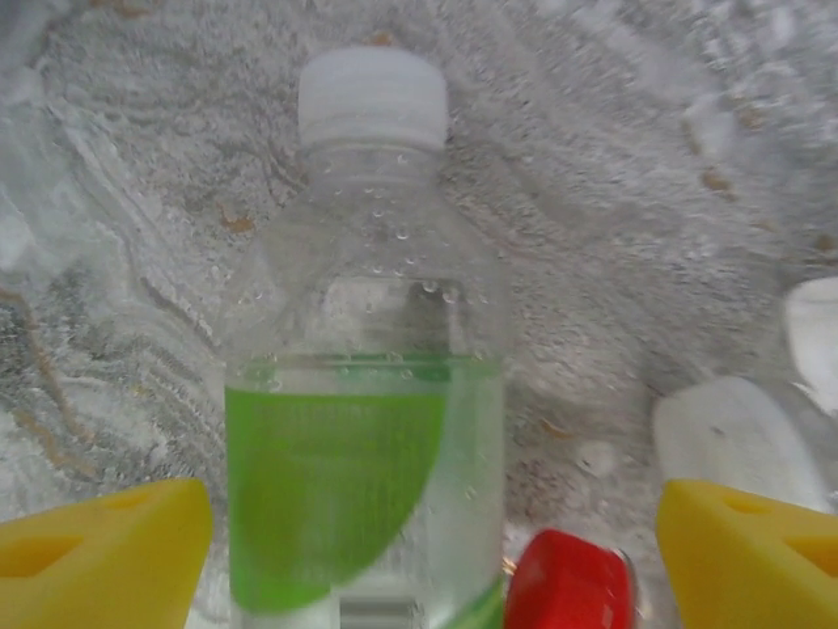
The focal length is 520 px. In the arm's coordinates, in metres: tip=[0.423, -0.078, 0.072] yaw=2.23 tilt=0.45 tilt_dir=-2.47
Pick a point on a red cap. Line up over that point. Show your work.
Red cap: pixel (571, 583)
Spot straight below the gripper: (432, 508)
Offset right in the image ≈ 0.028 m
Offset up in the image ≈ -0.021 m
Image right, in the arm's axes = (cos(yaw), sin(yaw)) = (cos(2.23), sin(2.23)) = (-0.612, 0.790)
Image up, in the arm's axes = (-sin(yaw), cos(yaw)) = (-0.790, -0.612)
Move = offset right * image right + offset up * image up = 0.028 * (-0.612, 0.790) + (-0.021) * (-0.790, -0.612) = (-0.001, 0.035) m
Target = tip + move = (0.423, -0.078) + (-0.001, 0.035) = (0.422, -0.043) m
Length of the move = sqrt((-0.001)^2 + 0.035^2) = 0.035 m
Lined up before moving (within 0.02 m)? 0.035 >= 0.02, so no
